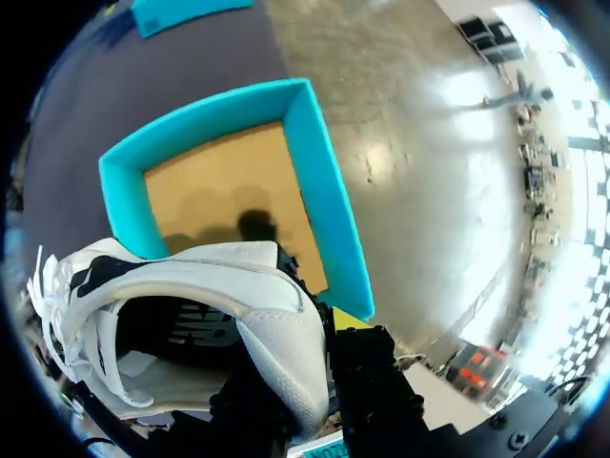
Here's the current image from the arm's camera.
Operator: Depth check: is the point at <463, 216> in front of the point at <189, 242> from the camera's point of view?
Robot: No.
Operator: Depth check: is the point at <416, 339> in front of the point at <168, 236> from the camera's point of view?
Robot: No.
Operator: Depth check: is the point at <266, 142> in front of the point at <339, 116> from the camera's point of view?
Robot: Yes.
